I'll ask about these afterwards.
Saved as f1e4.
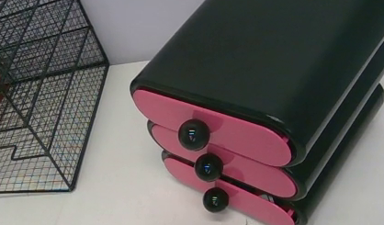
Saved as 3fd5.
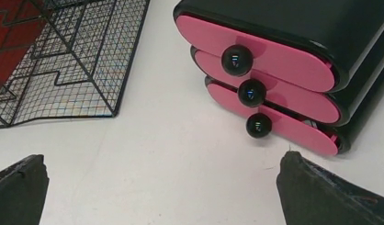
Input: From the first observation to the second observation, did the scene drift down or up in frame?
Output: up
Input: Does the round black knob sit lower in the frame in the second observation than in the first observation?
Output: no
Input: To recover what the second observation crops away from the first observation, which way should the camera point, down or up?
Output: up
